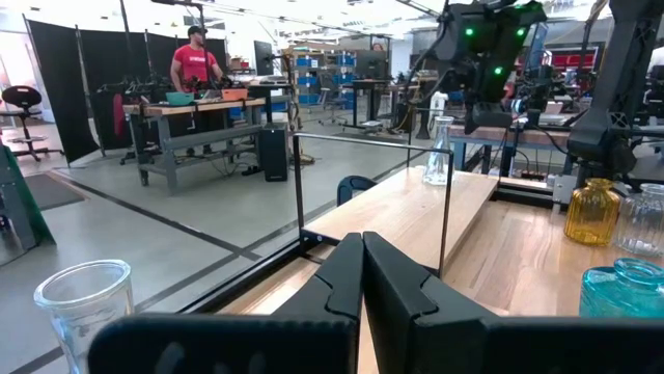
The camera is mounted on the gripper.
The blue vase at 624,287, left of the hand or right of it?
right
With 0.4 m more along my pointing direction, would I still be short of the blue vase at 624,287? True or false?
false
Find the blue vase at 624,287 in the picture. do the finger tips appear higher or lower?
higher
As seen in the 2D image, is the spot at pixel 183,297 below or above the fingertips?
below
